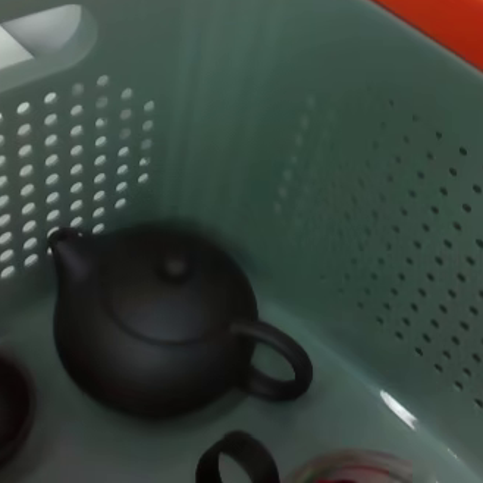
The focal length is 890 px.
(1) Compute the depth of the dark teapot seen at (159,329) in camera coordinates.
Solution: 0.34 m
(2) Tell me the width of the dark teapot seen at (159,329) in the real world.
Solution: 0.08 m
